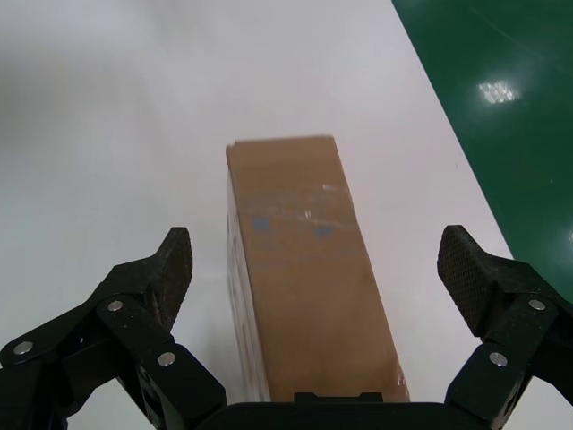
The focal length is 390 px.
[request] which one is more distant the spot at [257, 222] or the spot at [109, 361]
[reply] the spot at [257, 222]
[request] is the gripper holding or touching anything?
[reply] It doesn't look like it's holding anything; there's a gap between each finger and the item between them.
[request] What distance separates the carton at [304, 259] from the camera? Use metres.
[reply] approx. 0.154 m
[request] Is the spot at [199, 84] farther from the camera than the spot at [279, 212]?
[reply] yep
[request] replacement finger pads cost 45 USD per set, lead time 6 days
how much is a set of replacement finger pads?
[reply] A set of replacement finger pads costs 45 USD.
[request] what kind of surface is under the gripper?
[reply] It's a smooth white surface, with a shiny green area beyond its edge at the upper right.
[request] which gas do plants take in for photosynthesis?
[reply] Carbon dioxide
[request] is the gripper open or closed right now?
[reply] The gripper is open, with its two fingers spread wide apart.
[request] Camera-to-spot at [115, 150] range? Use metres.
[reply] approx. 0.428 m
